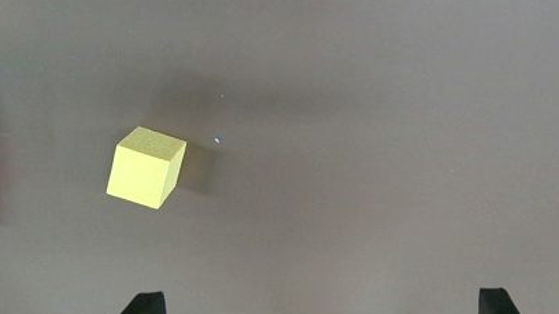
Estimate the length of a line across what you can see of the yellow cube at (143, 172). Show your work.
Real size ≈ 8.3 cm
Opposite edges: (135, 202), (156, 131)
Size in the image = √((156 − 135)² + (202 − 131)²) = 74 px
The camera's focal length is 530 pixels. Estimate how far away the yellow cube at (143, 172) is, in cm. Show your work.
Depth = focal length × real size ÷ size in the image = 530 × 8.3 ÷ 74 = 59.4 cm
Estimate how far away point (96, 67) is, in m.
0.604
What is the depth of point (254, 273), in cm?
68.4
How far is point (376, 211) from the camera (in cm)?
65.1
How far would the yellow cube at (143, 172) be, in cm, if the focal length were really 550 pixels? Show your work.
Depth = focal length × real size ÷ size in the image = 550 × 8.3 ÷ 74 = 61.7 cm
